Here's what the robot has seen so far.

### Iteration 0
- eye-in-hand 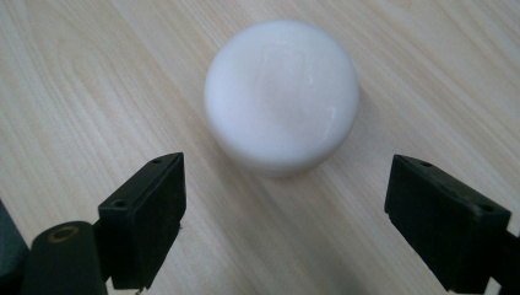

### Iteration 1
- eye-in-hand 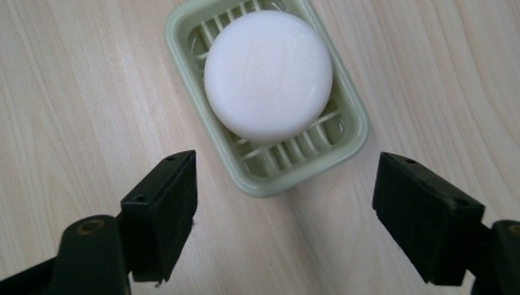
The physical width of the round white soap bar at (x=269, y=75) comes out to 6.3 cm.
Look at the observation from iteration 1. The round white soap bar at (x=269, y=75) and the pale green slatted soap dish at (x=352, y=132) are 5.9 cm apart.
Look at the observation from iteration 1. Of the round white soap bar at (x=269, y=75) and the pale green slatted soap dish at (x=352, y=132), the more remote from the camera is the pale green slatted soap dish.
